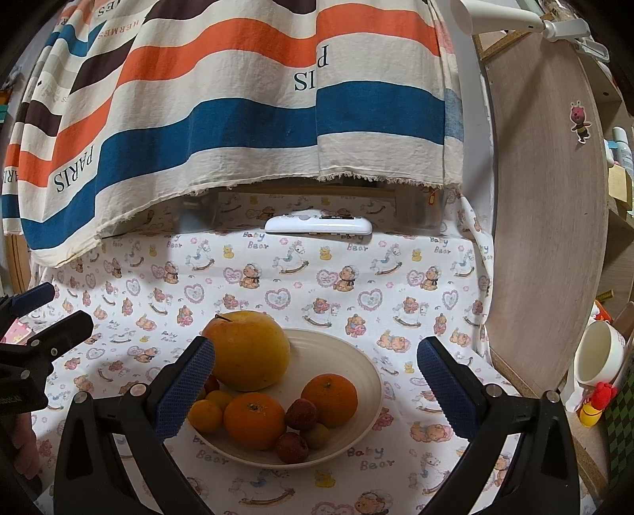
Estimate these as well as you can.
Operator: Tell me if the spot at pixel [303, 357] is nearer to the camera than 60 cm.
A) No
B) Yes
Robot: B)
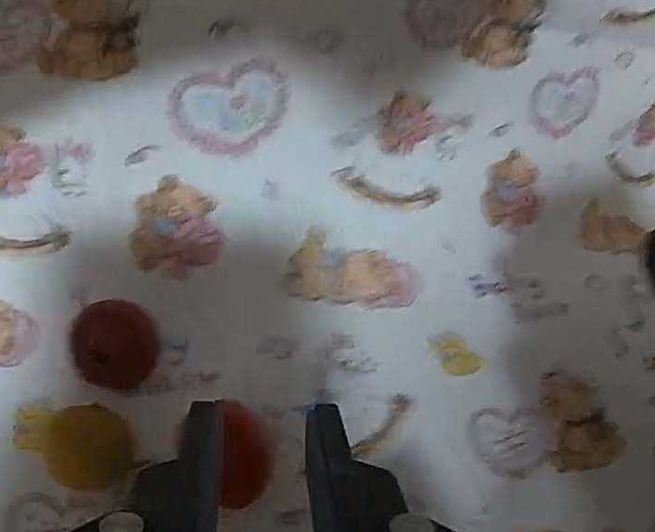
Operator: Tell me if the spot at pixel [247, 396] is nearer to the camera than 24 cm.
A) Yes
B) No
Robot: A)
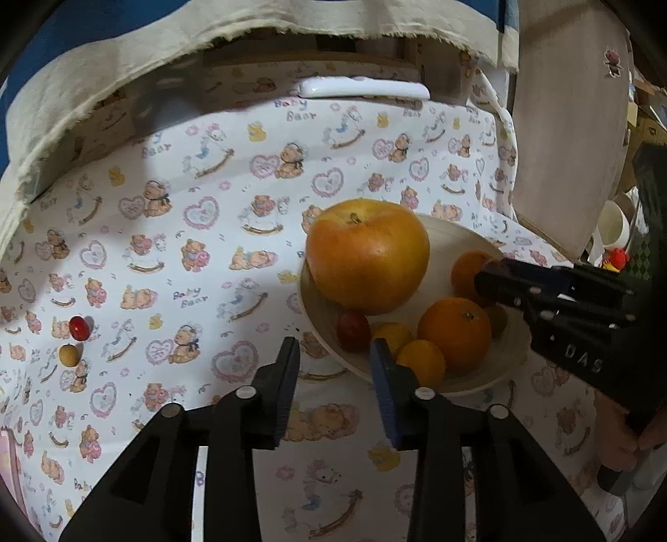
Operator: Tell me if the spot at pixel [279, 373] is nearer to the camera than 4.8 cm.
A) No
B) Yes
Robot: A)
